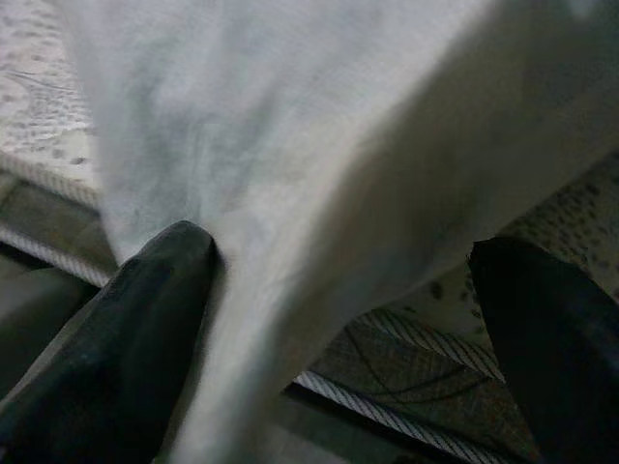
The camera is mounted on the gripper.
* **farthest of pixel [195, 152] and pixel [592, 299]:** pixel [195, 152]
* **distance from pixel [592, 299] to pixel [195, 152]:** 9 centimetres
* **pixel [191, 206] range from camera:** 10 centimetres
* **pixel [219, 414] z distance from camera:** 7 centimetres
